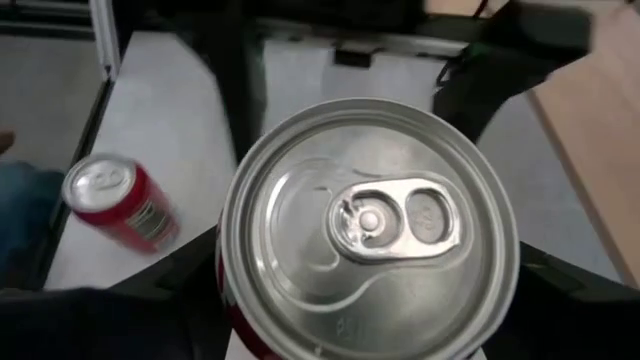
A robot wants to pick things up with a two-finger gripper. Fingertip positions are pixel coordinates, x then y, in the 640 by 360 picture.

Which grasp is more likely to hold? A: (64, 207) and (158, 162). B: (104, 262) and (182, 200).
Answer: A

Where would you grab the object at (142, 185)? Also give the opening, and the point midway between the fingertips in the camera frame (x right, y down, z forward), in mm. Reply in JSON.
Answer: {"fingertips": [[75, 233], [157, 166]], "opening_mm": 87, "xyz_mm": [-182, 16, 294]}

